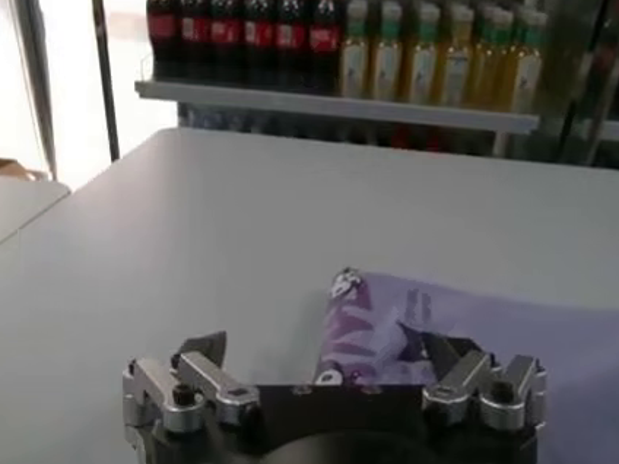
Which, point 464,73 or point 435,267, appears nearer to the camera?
point 435,267

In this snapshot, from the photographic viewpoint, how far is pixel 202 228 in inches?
14.67

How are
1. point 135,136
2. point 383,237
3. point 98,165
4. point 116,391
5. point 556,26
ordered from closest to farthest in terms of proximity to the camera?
point 116,391 → point 383,237 → point 556,26 → point 135,136 → point 98,165

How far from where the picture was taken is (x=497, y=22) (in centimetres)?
97.6

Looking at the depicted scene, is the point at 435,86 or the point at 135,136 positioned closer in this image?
the point at 435,86

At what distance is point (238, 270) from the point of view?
0.327 m

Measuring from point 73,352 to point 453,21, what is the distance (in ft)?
3.227

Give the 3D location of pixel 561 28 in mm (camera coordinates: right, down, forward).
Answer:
(504, -408, 953)

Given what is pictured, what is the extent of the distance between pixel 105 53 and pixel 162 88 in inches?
5.67

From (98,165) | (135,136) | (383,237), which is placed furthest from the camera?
(98,165)

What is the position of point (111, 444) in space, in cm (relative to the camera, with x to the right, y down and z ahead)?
(-8.6, 9.2, 20.7)

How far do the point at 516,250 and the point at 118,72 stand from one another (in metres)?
1.591

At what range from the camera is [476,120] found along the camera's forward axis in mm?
1030

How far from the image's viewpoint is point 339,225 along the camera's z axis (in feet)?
1.293

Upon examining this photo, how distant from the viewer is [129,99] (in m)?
1.649

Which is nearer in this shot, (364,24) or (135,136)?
(364,24)

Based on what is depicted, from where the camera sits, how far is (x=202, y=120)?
1.338m

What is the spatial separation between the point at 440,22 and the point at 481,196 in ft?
2.299

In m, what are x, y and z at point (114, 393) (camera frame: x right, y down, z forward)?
(-0.094, 0.078, 0.231)

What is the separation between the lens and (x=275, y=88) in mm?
1070

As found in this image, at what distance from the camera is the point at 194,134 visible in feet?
1.813

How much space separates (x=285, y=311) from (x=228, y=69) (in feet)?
2.909

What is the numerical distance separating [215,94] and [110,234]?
782mm
